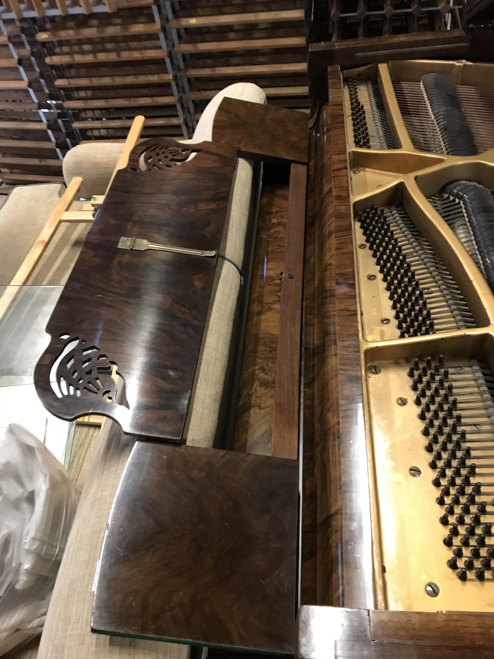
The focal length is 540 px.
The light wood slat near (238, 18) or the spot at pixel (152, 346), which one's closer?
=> spot at pixel (152, 346)
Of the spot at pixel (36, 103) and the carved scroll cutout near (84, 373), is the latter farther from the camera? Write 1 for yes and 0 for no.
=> 0
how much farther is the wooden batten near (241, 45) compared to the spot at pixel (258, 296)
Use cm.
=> 118
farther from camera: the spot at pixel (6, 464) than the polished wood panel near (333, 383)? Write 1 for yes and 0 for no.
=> 1
